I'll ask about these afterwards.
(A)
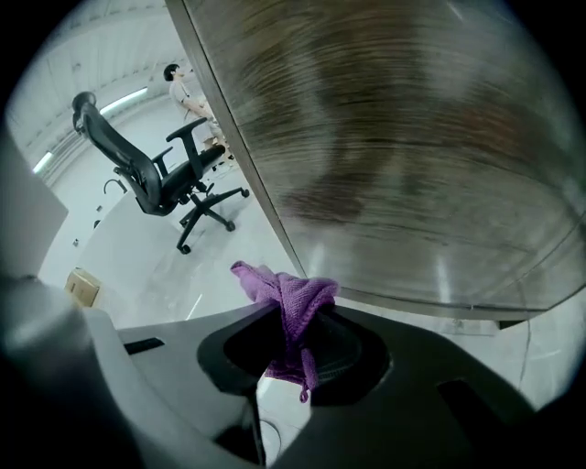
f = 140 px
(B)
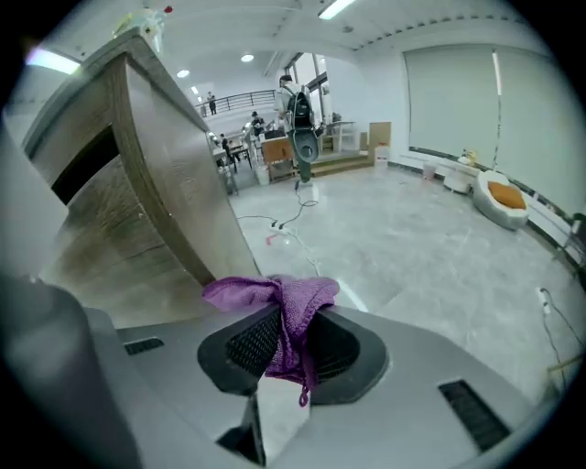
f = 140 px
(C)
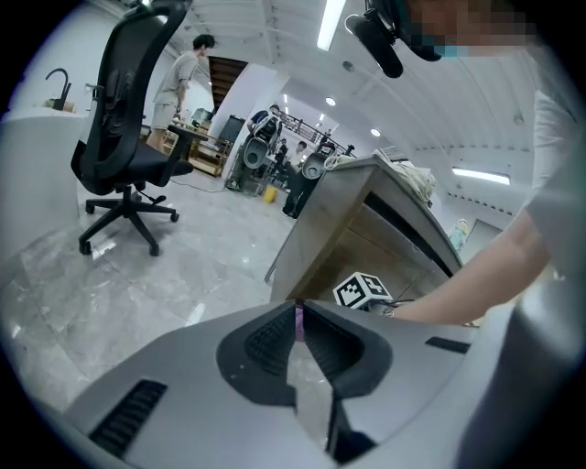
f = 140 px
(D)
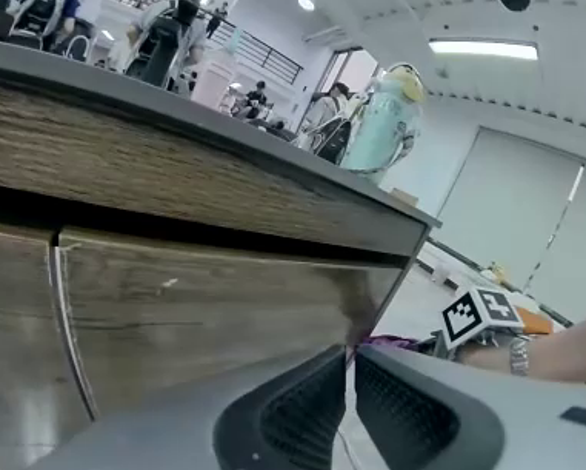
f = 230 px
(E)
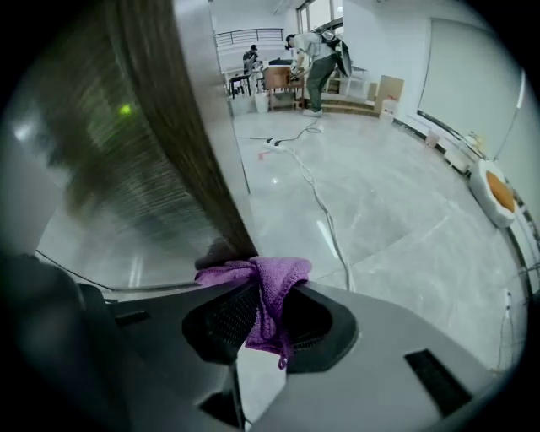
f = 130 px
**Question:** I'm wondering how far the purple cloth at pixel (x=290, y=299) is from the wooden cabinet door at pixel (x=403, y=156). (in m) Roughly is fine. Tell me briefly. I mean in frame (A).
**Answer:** It comes to 0.12 m.

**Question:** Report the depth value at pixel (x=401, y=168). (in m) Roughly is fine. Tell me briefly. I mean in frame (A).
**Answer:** Around 0.07 m.

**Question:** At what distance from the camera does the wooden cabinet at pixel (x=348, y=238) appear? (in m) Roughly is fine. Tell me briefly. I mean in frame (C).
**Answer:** About 0.30 m from the camera.

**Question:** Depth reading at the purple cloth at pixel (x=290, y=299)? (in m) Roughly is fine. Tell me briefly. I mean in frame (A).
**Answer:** It's roughly 0.10 m from the lens.

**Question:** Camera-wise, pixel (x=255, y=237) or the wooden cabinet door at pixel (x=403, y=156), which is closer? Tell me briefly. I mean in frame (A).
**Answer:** The wooden cabinet door at pixel (x=403, y=156) is closer.

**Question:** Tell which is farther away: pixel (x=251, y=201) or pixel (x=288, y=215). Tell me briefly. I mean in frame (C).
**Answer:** The farther one is pixel (x=288, y=215).

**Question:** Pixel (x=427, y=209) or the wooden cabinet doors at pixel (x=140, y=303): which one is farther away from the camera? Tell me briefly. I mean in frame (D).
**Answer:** That's pixel (x=427, y=209).

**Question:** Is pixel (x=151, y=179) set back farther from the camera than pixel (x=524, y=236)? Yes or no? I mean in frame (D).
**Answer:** No.

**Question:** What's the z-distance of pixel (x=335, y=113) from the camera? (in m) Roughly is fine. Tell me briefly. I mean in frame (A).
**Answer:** Its depth is about 0.06 m.

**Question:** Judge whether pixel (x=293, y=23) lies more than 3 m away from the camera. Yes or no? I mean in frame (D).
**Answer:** Yes.

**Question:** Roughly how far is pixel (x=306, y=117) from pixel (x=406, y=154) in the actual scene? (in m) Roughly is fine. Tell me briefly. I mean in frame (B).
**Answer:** Roughly 2.24 m.

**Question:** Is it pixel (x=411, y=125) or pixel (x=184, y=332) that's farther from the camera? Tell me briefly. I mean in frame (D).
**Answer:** Probably pixel (x=411, y=125).

